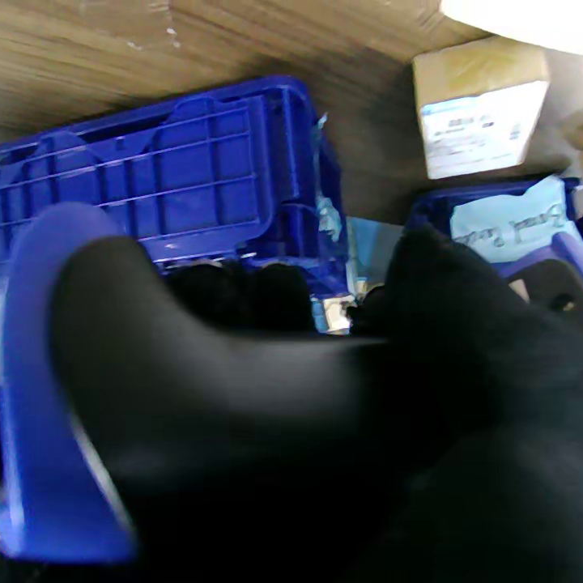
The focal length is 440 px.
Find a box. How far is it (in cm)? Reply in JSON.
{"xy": [483, 78], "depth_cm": 28.9}
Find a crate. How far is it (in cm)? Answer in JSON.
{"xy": [206, 167], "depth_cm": 28.2}
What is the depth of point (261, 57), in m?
0.304
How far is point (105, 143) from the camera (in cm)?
30.2
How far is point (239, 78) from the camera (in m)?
0.325
